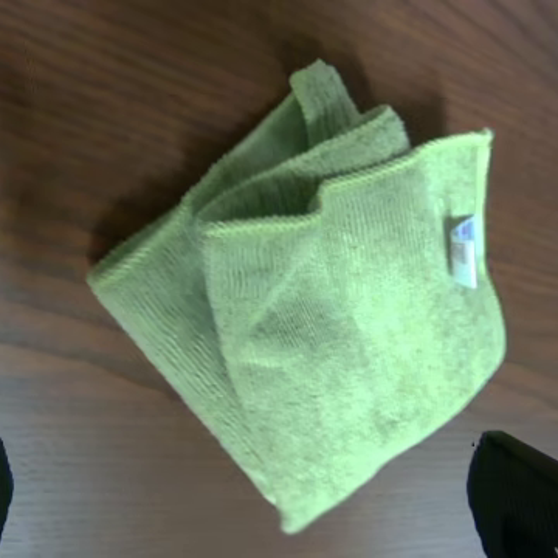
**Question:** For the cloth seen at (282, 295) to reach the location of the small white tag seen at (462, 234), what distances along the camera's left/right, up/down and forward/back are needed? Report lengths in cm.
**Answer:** 7.7 cm right, 2.4 cm up, 2.7 cm forward.

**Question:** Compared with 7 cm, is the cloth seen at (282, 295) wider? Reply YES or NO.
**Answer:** YES.

